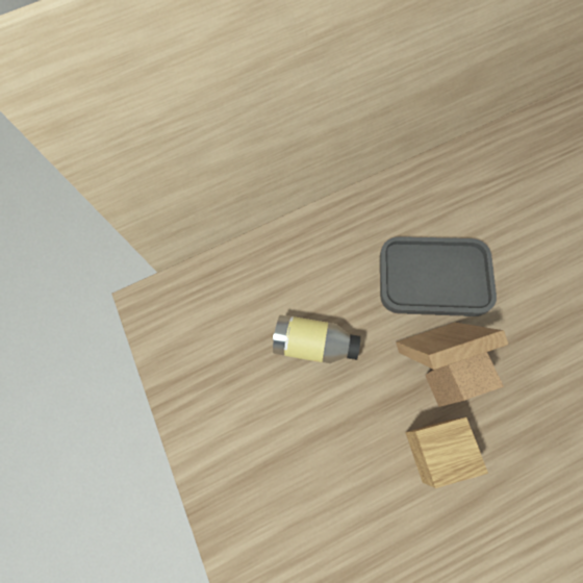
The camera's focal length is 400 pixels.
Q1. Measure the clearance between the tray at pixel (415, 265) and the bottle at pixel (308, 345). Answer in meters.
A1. 0.058 m

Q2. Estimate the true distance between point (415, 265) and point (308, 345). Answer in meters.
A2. 0.191 m

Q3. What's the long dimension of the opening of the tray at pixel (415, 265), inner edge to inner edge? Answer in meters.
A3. 0.132 m

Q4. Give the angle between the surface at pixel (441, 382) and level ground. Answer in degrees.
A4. 90 deg

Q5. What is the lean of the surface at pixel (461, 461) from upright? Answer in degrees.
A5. 90 deg

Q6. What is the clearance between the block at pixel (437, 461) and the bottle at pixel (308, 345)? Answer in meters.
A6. 0.099 m

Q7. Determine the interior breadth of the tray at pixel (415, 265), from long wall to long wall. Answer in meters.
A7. 0.093 m

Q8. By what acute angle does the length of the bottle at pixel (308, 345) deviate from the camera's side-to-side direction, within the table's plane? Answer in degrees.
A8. 11 deg

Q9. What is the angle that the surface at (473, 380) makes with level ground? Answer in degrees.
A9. 0 deg

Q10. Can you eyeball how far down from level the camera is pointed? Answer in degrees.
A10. 70 deg

